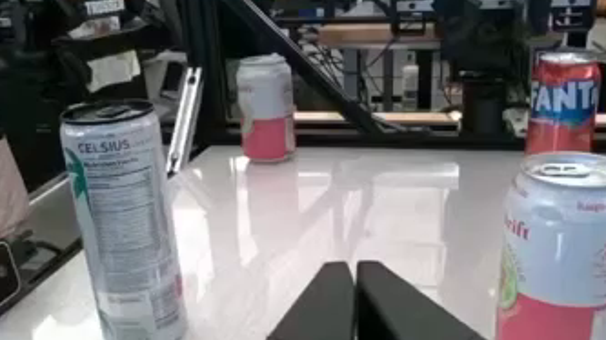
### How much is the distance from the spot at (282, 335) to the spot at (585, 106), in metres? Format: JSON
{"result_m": 0.61}

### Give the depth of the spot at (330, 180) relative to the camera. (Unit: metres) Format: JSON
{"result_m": 0.66}

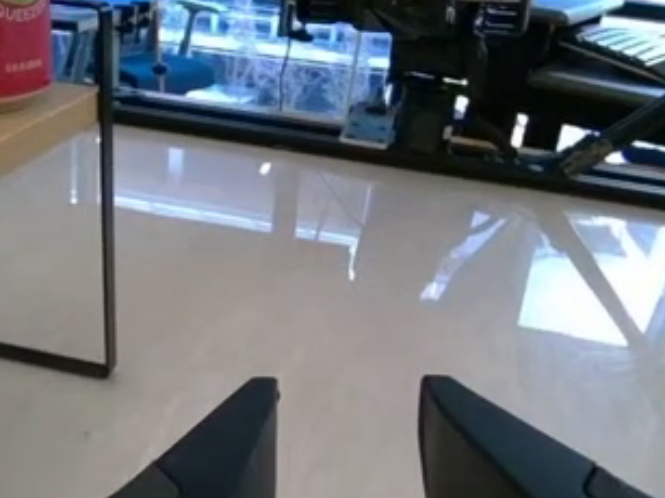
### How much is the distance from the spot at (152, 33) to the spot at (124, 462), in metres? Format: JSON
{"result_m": 2.51}

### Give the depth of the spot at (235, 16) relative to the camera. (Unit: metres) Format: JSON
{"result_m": 3.02}

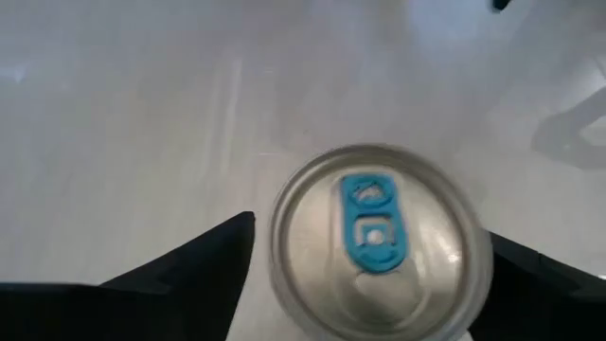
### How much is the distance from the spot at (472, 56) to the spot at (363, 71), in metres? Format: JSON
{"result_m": 0.10}

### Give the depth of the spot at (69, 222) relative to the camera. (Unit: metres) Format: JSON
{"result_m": 0.21}

